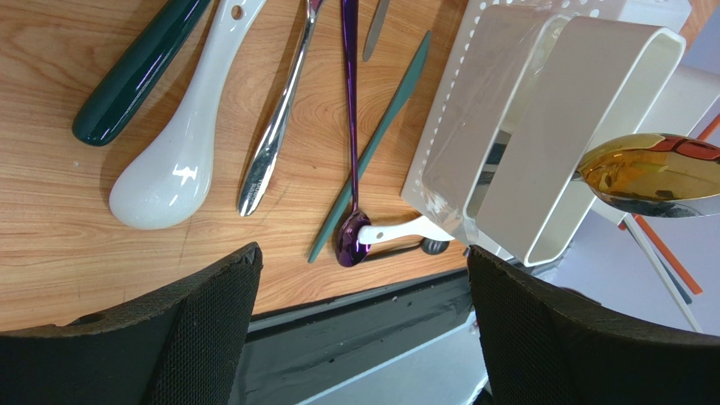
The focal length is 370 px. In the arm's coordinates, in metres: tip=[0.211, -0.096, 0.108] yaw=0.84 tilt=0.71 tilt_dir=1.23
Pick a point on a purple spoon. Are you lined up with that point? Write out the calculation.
Purple spoon: pixel (351, 251)
Where the gripper would land, going straight down: (257, 157)
Offset right in the picture ~ 0.064 m
Offset up in the picture ~ -0.107 m
Picture right, in the arm's axes = (cos(yaw), sin(yaw)) = (cos(0.84), sin(0.84)) = (0.667, 0.745)
Picture up, in the arm's axes = (-sin(yaw), cos(yaw)) = (-0.745, 0.667)
Move = offset right * picture right + offset up * picture up = 0.064 * (0.667, 0.745) + (-0.107) * (-0.745, 0.667) = (0.122, -0.024) m
New position = tip + move = (0.211, -0.096) + (0.122, -0.024) = (0.333, -0.120) m
Length of the move = sqrt(0.122**2 + (-0.024)**2) = 0.124 m
Lined up (within 0.02 m)? 0.124 >= 0.02, so no
